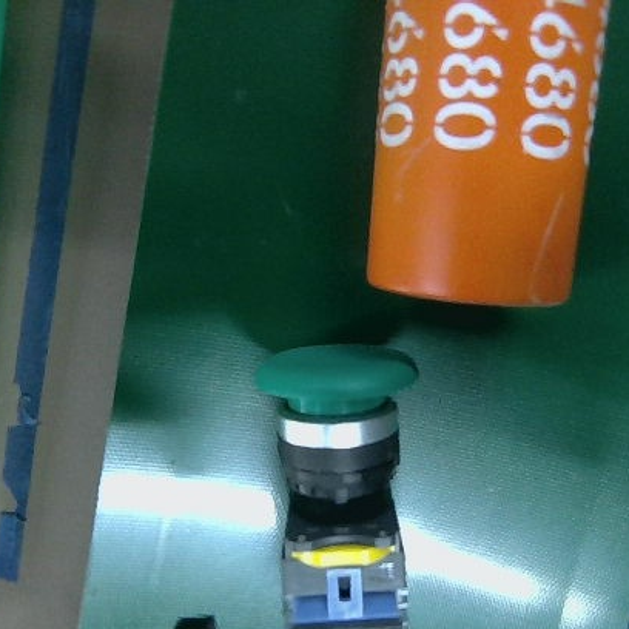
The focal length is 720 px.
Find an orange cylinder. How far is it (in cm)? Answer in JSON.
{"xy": [489, 80], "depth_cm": 13.2}
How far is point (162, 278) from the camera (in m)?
0.18
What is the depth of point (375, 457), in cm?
16.0
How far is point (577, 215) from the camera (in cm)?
14.6
